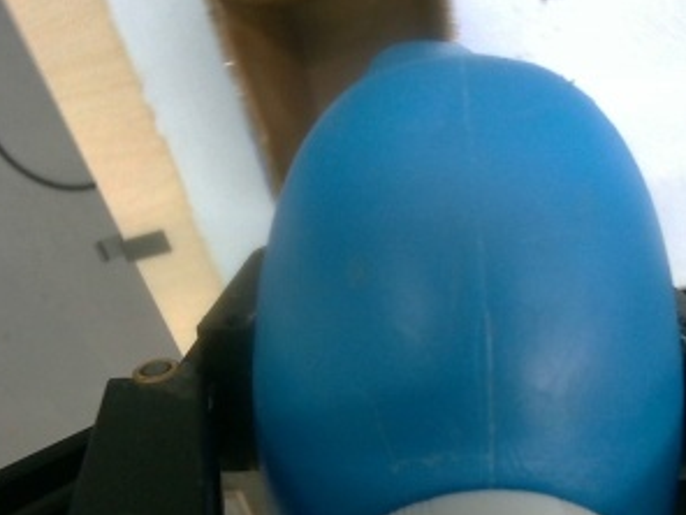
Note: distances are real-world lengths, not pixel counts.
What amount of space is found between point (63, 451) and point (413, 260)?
5.6cm

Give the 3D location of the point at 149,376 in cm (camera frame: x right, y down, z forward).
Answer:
(-2.7, 1.7, 7.4)

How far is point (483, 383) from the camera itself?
59 millimetres

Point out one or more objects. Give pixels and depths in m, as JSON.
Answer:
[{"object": "box", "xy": [337, 52], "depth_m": 0.368}, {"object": "bottle", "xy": [464, 295], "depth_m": 0.062}, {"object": "worktop", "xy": [114, 156], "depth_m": 0.437}]

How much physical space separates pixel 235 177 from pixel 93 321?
1.065m

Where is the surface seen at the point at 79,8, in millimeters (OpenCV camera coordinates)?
(-193, -184, 388)

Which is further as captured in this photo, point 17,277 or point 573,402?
point 17,277

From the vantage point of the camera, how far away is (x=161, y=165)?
1.429 ft

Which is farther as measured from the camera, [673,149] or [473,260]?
[673,149]

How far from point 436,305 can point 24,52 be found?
126.1cm

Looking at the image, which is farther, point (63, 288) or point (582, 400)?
point (63, 288)

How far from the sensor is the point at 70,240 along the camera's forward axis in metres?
1.230

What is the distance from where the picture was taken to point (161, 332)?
1304 mm

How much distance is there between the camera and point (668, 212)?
389 mm

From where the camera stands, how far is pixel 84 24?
0.393 meters

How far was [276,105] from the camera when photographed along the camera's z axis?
0.894 ft

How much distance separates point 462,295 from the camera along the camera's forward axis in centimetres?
6.2
